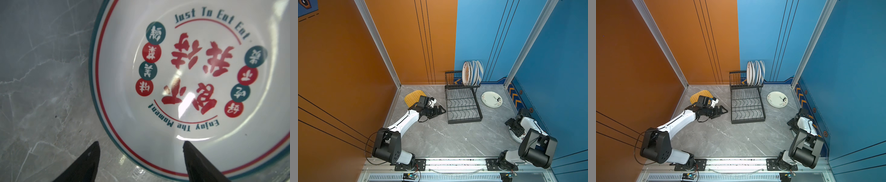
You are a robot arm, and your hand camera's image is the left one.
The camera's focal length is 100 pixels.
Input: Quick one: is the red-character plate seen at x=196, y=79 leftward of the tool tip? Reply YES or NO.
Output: NO.
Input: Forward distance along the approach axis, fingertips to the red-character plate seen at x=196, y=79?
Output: 3.3 centimetres.
